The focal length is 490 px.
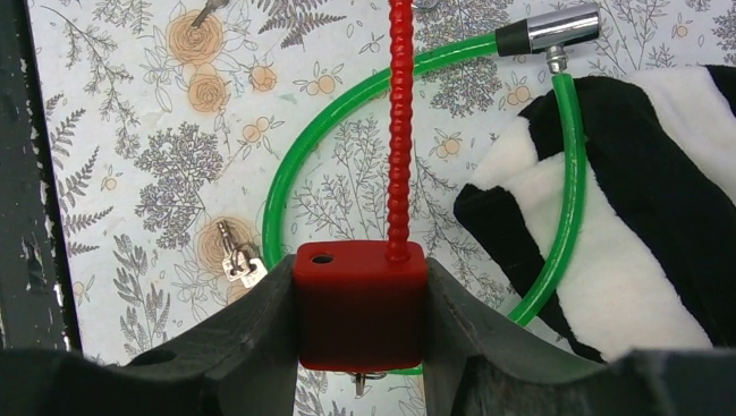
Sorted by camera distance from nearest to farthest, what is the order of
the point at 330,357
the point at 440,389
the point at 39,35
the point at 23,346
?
the point at 440,389 < the point at 330,357 < the point at 23,346 < the point at 39,35

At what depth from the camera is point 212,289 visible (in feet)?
1.060

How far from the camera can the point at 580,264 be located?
0.287m

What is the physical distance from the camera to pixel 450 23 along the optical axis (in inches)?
13.24

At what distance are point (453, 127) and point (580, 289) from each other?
0.129 metres

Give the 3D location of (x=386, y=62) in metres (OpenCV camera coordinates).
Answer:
(0.012, -0.099, 0.335)

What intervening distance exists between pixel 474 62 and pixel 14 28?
1.065ft

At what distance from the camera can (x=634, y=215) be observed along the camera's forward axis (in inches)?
10.67

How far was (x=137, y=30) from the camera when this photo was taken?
341 millimetres

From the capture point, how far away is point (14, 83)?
33.8 centimetres

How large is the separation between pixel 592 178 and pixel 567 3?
132mm

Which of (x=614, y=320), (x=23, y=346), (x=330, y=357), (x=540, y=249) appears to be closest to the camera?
(x=330, y=357)

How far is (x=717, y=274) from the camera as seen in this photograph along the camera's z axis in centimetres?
25.1

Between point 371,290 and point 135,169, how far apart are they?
0.878 feet

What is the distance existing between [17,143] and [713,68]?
45.2cm

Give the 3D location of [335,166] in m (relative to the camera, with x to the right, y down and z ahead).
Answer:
(-0.022, -0.028, 0.329)

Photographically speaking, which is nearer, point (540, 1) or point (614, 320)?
point (614, 320)

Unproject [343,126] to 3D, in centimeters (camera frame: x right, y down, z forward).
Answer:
(-1.7, -5.5, 33.1)

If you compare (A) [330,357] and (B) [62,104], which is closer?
(A) [330,357]

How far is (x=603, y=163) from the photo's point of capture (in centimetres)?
28.3

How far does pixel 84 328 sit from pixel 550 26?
350 mm

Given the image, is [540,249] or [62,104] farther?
[62,104]

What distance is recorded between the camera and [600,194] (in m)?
0.285
